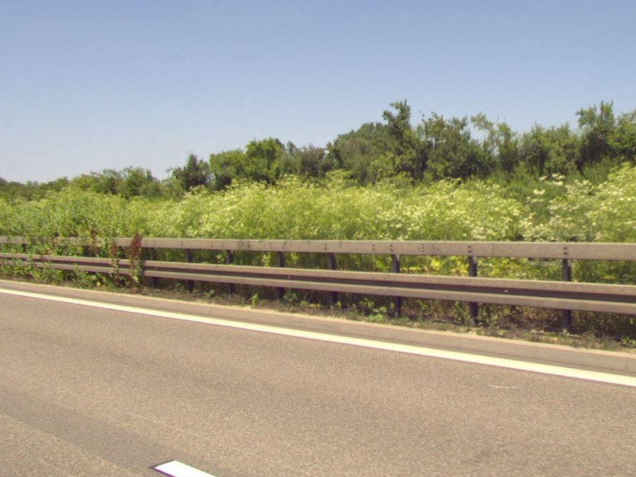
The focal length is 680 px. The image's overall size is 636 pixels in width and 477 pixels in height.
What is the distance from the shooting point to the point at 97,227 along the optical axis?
50.2 feet

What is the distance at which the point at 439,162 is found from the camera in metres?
40.1

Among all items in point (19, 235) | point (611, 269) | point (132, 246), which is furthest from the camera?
point (19, 235)

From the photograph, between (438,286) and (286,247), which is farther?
(286,247)

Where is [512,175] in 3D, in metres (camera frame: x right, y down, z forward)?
(11.15, -3.53, 37.92)

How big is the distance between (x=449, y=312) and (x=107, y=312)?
6089 millimetres

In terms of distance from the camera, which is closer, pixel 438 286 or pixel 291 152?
pixel 438 286

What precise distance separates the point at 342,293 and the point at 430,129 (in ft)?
112

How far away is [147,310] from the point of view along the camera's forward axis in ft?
41.4

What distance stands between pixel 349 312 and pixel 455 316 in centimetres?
179

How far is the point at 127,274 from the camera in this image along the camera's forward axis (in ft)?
47.7

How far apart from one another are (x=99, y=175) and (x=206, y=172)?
21682mm

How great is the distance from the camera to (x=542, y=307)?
749cm

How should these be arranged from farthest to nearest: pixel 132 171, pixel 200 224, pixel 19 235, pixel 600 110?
pixel 132 171 > pixel 600 110 > pixel 19 235 > pixel 200 224

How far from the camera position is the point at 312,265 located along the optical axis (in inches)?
433

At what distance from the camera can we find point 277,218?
11347 mm

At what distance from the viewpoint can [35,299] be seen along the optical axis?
15244mm

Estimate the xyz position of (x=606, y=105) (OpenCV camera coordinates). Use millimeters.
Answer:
(14603, -6533, 32830)

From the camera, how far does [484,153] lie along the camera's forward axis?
39.3 m

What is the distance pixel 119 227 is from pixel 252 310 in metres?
5.64

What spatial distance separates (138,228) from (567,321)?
968cm

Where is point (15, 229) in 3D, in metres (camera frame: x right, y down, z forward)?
(-7.96, -0.25, 19.20)

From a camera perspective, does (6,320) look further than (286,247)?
Yes
